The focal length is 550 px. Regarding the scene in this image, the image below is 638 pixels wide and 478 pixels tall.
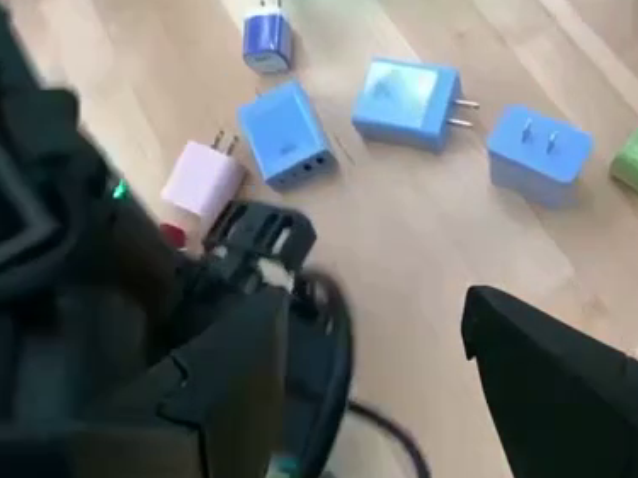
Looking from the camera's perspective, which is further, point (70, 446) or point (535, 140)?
point (535, 140)

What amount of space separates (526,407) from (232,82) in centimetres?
35.9

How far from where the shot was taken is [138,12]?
44.2 cm

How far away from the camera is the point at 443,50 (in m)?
0.35

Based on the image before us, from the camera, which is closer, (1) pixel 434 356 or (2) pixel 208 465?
(2) pixel 208 465

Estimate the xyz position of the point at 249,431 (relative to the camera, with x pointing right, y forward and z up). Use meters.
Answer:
(-0.009, 0.077, -0.026)

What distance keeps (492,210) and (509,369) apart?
0.25 m

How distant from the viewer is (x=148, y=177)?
1.326 feet

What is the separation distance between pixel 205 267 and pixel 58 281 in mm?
91

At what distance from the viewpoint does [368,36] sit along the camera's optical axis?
374 millimetres

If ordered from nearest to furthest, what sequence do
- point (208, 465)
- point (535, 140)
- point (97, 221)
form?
point (208, 465)
point (97, 221)
point (535, 140)

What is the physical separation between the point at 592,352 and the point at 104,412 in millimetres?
63

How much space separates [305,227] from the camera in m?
0.27

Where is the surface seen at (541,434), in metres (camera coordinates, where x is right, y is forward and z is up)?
(0.032, 0.078, -0.028)

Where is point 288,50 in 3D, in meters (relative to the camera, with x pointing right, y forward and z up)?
(-0.021, 0.379, 0.131)

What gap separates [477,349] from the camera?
0.337 feet

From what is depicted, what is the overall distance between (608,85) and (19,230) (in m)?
0.32

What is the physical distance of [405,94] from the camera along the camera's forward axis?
328 mm

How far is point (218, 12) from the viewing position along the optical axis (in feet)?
1.37

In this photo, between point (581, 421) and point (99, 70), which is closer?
point (581, 421)

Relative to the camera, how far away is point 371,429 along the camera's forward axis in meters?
0.32

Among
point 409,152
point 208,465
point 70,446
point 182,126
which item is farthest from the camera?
point 182,126

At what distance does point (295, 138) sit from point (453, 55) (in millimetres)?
117
